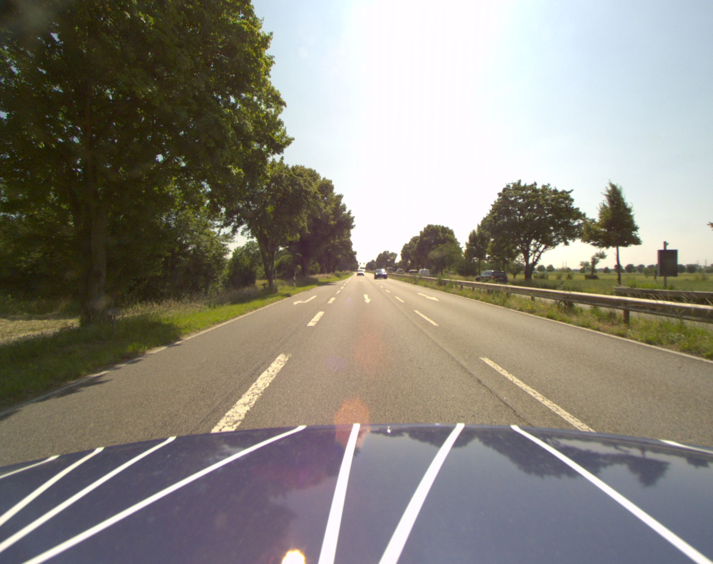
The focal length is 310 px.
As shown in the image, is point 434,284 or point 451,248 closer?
point 434,284

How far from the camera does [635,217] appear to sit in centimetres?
2521

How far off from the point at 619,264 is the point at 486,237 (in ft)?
45.7

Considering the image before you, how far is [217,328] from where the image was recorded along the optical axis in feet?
30.7

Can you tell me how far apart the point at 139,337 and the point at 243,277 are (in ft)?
96.4

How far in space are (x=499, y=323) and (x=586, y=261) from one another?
81048 mm

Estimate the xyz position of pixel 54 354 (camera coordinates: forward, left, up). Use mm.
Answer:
(6327, 6142, -1470)

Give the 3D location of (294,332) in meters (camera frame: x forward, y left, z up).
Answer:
(8.50, 1.70, -1.37)

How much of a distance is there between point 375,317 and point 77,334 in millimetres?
7945

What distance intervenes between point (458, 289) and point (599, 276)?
71427mm

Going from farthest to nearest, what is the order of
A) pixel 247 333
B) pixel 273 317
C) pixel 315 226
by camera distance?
pixel 315 226
pixel 273 317
pixel 247 333

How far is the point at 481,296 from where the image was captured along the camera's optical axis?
1468 centimetres

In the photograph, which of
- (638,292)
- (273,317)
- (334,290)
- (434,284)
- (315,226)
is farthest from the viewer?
(315,226)

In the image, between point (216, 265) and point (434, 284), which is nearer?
point (434, 284)

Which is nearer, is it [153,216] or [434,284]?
[153,216]

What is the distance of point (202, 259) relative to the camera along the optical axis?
23246 mm

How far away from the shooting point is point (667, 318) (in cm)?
628

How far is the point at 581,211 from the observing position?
32.8 m

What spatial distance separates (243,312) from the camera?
12195 mm

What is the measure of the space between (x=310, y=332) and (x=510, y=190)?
34.3 metres

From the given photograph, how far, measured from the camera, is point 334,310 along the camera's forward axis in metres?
12.9

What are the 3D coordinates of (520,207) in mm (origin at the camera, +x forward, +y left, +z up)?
(36860, -19915, 9064)

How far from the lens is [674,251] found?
16499 mm
